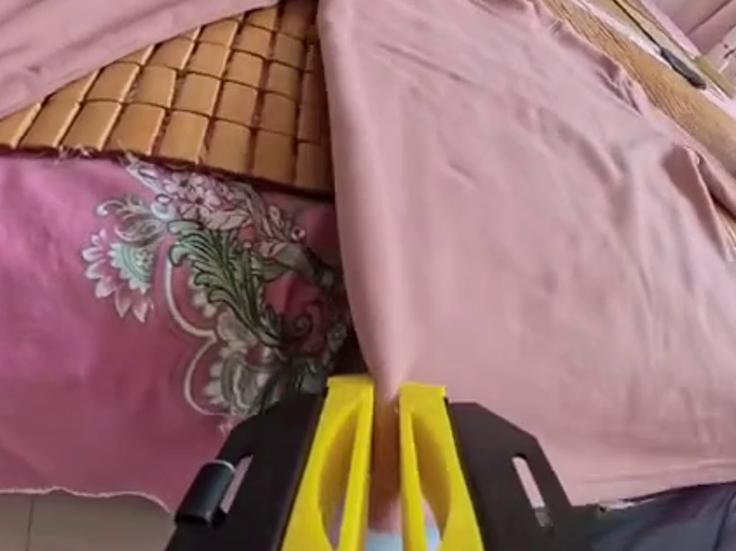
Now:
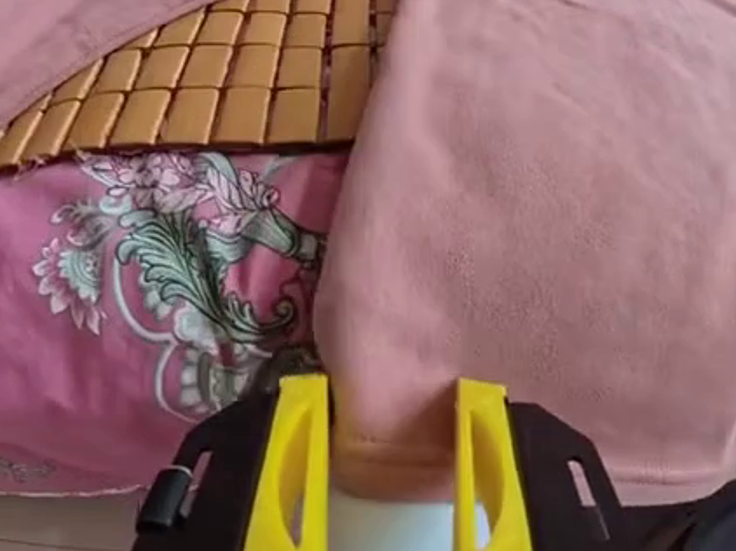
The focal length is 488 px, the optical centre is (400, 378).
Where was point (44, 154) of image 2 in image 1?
[88, 146]
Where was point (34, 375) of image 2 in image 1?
[59, 354]
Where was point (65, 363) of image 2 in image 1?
[95, 347]
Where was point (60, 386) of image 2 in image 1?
[84, 368]
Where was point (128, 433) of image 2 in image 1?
[129, 426]
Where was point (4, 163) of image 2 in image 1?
[41, 144]
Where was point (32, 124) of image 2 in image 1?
[70, 114]
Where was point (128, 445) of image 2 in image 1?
[119, 431]
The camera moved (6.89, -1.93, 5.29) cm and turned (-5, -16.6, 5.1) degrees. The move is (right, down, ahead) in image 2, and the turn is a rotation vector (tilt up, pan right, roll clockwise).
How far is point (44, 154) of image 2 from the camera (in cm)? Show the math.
Same point in image 1: (88, 146)
Lens distortion: too large to triangulate
Depth by eye ≈ 19.7 cm
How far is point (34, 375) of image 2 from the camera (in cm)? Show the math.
Same point in image 1: (59, 354)
Lens distortion: too large to triangulate
Depth by eye ≈ 19.4 cm
